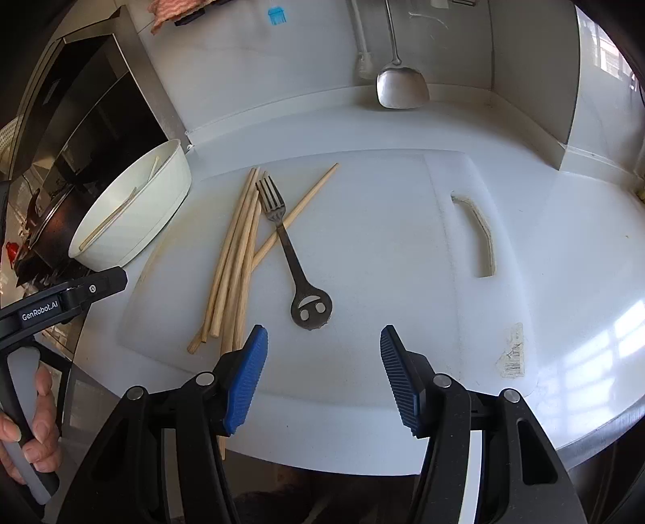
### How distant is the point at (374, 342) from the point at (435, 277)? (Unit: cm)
6.5 centimeters

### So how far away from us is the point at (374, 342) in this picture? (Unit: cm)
15.2 centimeters

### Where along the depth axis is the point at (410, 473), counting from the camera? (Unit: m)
0.103 meters

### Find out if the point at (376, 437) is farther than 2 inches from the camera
Yes

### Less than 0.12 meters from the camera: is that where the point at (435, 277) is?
No

